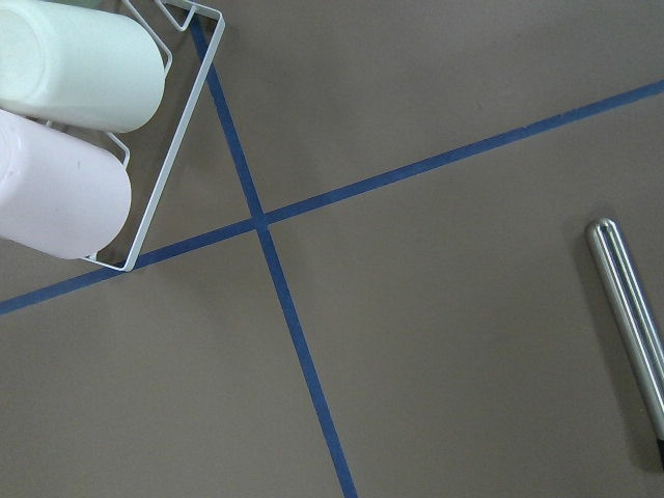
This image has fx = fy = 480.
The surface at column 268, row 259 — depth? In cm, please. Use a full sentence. The camera's distance to the surface at column 268, row 259 comes out to 38.9cm.
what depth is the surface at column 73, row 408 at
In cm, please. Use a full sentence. The camera's distance to the surface at column 73, row 408 comes out to 37.6cm.
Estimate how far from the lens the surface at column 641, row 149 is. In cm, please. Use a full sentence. Measured from the camera, the surface at column 641, row 149 is 40.1cm away.
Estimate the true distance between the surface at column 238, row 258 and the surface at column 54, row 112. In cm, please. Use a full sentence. Going straight from the surface at column 238, row 258 to the surface at column 54, row 112 covers 16.9cm.
